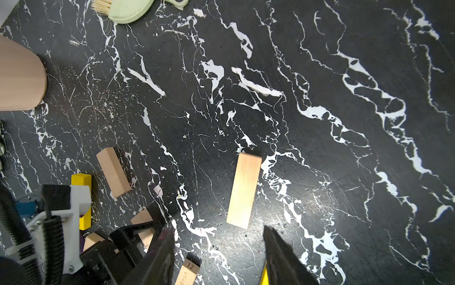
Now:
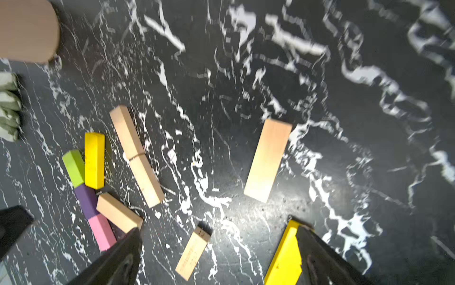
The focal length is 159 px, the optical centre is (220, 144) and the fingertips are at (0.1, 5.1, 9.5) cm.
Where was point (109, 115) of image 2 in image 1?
[96, 156]
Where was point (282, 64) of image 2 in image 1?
[249, 105]
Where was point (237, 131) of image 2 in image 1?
[216, 164]
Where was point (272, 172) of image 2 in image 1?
[249, 200]
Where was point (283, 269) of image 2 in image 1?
out of view
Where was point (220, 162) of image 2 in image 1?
[203, 193]
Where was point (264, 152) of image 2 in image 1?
[240, 183]
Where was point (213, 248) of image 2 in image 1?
[203, 279]
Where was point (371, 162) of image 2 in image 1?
[332, 184]
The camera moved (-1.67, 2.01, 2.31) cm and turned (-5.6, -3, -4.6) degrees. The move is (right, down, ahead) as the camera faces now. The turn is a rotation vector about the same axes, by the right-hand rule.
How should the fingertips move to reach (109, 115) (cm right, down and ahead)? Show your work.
Same point in image 1: (96, 156)
Lens distortion: small, but non-square pixels can throw off triangulation
Depth by eye: about 25.5 cm
Right of the camera: about -17.8 cm
Down from the camera: about -4.4 cm
From the fingertips = (right, down, depth) - fingertips = (-17.8, -4.4, 25.5) - (0.1, 5.1, 9.5) = (-17.9, -9.5, 16.0) cm
Is that point where the fingertips would close? no
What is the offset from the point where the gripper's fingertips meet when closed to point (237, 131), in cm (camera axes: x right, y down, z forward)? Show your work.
Same point in image 1: (216, 164)
Lens distortion: small, but non-square pixels can throw off triangulation
Depth by eye: about 20.7 cm
Right of the camera = (x - centre x) * depth / focal length = (237 - 220) * 20.7 / 159 = 2.2 cm
Down from the camera = (y - centre y) * depth / focal length = (131 - 144) * 20.7 / 159 = -1.7 cm
From the fingertips = (right, down, depth) - fingertips = (2.2, -1.7, 20.7) - (0.1, 5.1, 9.5) = (2.1, -6.8, 11.2) cm
Is that point where the fingertips would close? no
